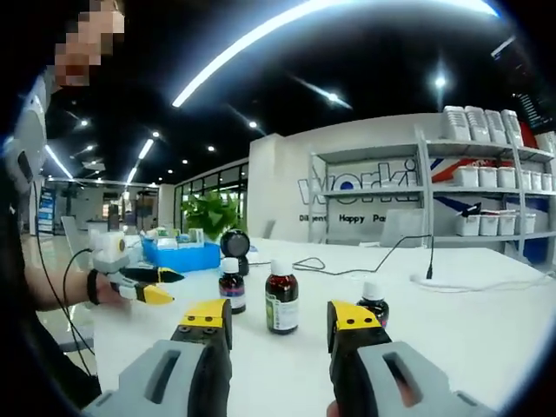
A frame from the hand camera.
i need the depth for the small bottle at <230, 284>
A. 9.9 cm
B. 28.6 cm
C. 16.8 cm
B.
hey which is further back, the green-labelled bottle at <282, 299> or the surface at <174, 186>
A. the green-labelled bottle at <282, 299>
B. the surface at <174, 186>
B.
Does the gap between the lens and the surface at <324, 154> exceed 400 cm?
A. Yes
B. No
B.
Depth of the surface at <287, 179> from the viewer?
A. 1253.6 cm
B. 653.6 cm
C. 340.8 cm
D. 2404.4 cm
C.
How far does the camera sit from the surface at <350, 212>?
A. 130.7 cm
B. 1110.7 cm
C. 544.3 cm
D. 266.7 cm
D.
